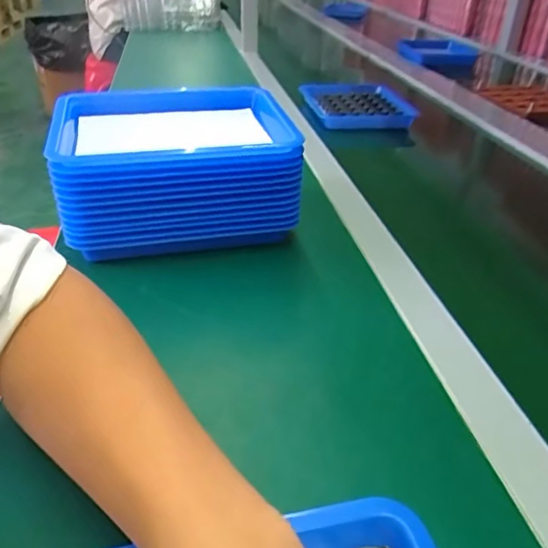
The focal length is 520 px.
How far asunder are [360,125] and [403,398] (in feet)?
2.052

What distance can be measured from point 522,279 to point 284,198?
1.038 m

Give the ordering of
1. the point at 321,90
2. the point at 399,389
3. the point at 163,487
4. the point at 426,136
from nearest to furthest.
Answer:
1. the point at 163,487
2. the point at 399,389
3. the point at 321,90
4. the point at 426,136

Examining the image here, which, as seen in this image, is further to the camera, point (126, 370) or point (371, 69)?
point (371, 69)

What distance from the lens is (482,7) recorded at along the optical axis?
58.06 inches

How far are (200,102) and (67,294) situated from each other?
0.323m

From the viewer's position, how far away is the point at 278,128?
0.561 m

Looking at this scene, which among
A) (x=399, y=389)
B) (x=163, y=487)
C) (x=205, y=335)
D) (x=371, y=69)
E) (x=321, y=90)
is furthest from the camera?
(x=371, y=69)

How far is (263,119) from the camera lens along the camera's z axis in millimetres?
566

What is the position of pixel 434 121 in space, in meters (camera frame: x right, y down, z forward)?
(0.366, -0.348, 1.187)

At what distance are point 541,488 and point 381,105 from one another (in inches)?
30.58

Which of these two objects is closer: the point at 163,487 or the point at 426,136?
the point at 163,487

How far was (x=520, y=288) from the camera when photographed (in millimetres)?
1321

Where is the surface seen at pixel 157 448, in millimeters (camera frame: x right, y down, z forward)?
(-48, 72, 216)

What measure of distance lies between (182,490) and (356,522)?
9.3 cm

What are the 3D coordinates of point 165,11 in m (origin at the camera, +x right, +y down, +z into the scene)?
(-0.344, -0.831, 1.649)

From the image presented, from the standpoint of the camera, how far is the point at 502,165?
134.3 cm

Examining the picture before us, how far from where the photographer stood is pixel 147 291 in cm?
45.4

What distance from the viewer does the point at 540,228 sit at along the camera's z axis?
1.202 m

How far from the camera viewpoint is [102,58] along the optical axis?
243.2cm

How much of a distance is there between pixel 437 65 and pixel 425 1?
49.6cm

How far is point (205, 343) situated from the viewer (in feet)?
1.310

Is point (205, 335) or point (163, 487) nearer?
point (163, 487)
